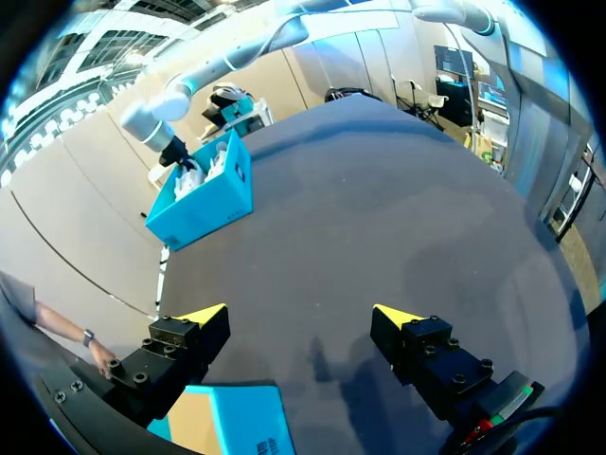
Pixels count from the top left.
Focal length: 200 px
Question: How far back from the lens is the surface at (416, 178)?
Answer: Roughly 395 mm.

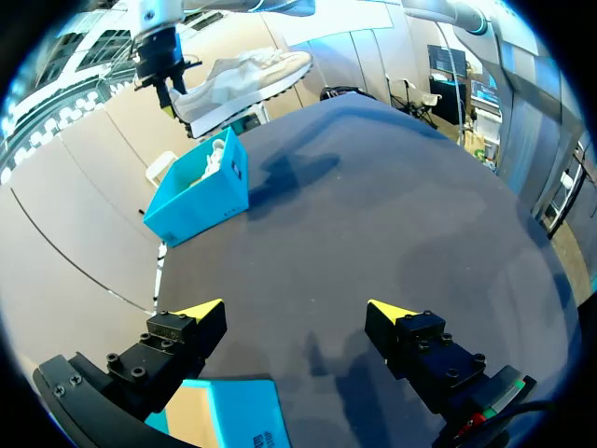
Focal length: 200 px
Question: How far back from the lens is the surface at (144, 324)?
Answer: Roughly 1109 mm.

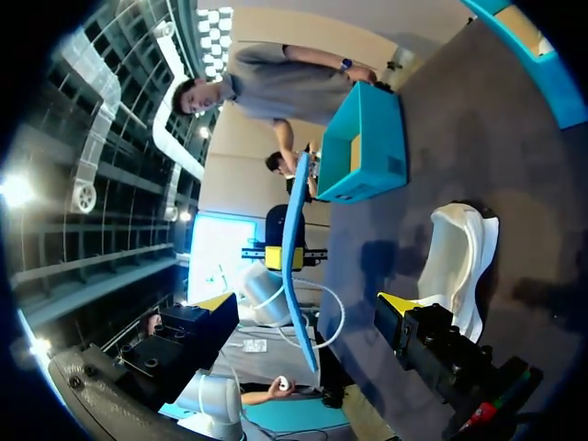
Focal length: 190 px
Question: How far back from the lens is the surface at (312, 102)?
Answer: Roughly 747 mm.

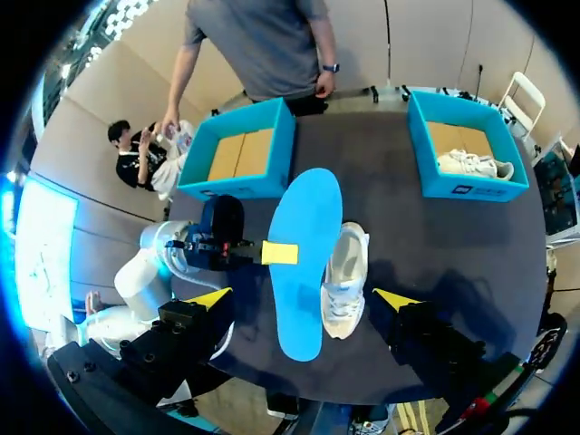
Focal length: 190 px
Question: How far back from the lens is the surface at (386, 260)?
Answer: Roughly 458 mm.

